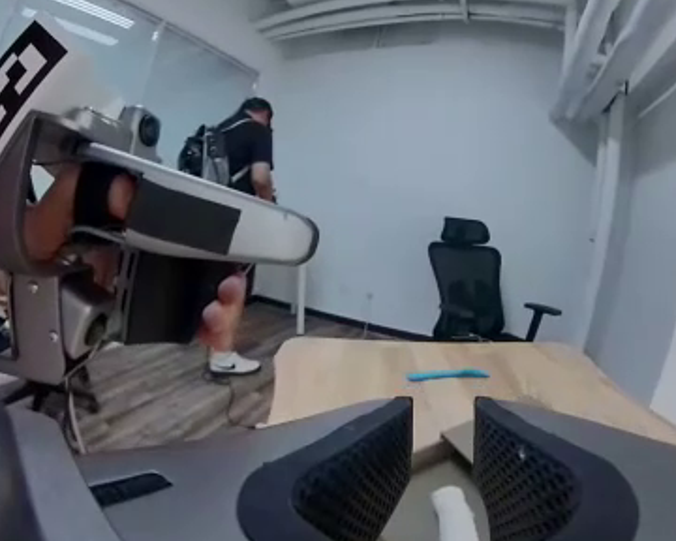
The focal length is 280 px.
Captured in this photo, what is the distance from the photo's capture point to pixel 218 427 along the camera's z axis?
4.340 feet

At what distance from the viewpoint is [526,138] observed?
1640 millimetres

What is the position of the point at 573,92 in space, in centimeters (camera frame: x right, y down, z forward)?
(131.2, -109.6, 110.4)

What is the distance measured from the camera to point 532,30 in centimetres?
145.5

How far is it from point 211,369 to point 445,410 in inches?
66.96

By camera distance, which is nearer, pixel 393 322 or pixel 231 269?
pixel 231 269

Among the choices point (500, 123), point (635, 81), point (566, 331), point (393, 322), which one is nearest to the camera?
point (635, 81)

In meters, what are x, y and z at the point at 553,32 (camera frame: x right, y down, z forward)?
(1.521, -1.939, 1.367)

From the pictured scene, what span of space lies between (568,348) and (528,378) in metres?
0.267

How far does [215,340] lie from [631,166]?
2099 millimetres

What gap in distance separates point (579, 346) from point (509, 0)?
2.429m

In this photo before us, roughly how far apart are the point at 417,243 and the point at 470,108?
1.182m

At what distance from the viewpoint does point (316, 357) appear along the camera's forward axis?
0.614 meters

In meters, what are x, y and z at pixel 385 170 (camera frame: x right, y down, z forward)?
(0.372, -0.849, 2.295)

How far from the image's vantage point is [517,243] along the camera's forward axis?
1786 millimetres

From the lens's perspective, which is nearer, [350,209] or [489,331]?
[489,331]

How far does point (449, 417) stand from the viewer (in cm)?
40.2

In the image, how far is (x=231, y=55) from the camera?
2.303m

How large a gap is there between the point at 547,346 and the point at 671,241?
0.884 metres

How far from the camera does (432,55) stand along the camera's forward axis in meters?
1.942

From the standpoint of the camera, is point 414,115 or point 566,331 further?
point 414,115

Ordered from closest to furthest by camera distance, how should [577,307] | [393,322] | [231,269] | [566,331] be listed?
[231,269], [577,307], [566,331], [393,322]

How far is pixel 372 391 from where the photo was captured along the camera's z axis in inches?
19.21
